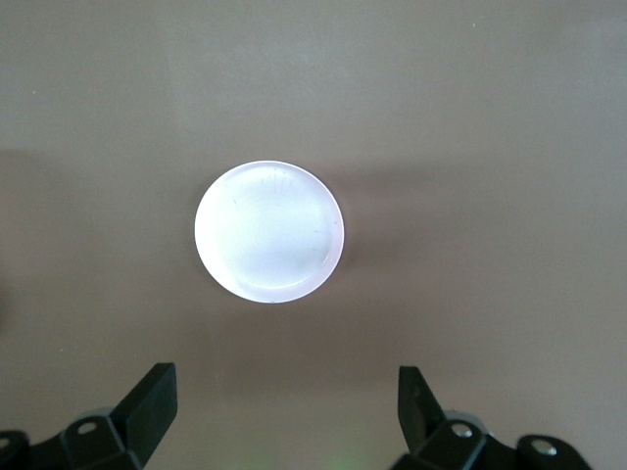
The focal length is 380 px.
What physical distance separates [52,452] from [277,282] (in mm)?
405

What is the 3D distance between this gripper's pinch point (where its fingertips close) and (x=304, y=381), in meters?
0.422

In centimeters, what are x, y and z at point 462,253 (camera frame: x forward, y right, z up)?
(50.3, 19.5, -2.2)

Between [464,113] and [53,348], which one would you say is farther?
[53,348]

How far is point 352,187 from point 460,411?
388 millimetres

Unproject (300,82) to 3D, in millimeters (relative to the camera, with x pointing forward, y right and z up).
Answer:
(438, -18, 179)

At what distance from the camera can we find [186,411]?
56.9cm

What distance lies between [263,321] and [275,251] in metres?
0.106

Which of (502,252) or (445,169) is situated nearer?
(445,169)

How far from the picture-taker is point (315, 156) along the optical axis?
0.463 m

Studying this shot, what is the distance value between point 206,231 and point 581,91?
48.4 cm

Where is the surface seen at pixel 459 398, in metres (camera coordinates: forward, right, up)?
(0.571, 0.218, -0.245)

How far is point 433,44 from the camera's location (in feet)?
1.404

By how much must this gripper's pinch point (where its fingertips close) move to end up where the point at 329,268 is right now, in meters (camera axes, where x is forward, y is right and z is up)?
(0.324, 0.028, 0.019)

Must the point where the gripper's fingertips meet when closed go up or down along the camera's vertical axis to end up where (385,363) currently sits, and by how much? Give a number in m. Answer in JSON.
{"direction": "down", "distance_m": 0.125}

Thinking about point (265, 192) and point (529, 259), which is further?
point (529, 259)

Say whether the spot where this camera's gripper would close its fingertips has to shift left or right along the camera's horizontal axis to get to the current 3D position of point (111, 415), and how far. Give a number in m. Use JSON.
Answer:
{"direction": "left", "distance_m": 0.051}

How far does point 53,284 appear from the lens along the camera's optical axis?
505 mm

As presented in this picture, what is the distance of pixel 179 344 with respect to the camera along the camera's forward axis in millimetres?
535

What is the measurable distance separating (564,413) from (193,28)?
748 millimetres

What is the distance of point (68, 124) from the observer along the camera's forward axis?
446mm

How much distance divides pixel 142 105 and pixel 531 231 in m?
0.512

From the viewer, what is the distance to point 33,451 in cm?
10.3

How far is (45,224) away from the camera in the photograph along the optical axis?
1.577 feet

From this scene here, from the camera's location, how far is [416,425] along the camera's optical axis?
0.122m
